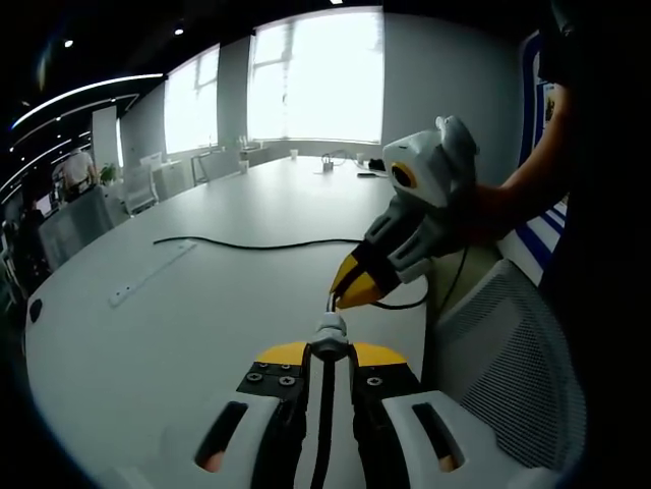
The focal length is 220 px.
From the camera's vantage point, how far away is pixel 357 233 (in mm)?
581

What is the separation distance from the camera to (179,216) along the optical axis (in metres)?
0.681

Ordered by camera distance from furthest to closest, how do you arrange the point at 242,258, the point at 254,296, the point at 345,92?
the point at 345,92, the point at 242,258, the point at 254,296

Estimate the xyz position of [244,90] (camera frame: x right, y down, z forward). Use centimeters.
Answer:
(-126.1, -233.7, 240.2)

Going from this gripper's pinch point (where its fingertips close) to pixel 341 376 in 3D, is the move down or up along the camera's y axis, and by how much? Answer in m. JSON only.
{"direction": "down", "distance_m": 0.107}

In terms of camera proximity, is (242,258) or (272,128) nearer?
(242,258)

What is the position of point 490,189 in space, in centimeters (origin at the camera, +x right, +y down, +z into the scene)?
(16.9, -5.9, 17.3)

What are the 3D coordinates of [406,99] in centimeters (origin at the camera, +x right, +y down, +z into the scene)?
(82.6, -157.8, 180.0)

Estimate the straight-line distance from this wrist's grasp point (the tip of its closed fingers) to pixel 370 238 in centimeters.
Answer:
13.4

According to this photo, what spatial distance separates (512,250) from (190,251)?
2.405 metres

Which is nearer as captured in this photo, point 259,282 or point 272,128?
point 259,282

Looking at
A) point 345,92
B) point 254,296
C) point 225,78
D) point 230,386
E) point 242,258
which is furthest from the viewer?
point 225,78

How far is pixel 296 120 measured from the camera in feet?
8.023

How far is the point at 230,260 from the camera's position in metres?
0.455

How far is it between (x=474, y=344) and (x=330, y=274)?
29.3 cm

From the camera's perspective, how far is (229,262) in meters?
0.447

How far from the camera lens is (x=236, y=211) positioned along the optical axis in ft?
2.323

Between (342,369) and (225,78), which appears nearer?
(342,369)

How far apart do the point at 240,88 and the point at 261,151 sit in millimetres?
1213

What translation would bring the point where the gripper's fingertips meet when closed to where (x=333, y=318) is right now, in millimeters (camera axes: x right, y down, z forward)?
(-1, -13, 16)

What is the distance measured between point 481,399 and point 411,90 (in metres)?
2.520

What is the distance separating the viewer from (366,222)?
2.116ft

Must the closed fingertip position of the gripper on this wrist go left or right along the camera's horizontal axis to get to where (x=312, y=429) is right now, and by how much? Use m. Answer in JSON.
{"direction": "left", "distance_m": 0.022}

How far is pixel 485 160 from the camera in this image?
5.613 feet

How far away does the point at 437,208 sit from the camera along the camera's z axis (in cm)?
16.7

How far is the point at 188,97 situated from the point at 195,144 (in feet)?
3.492

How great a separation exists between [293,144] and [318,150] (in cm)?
37.0
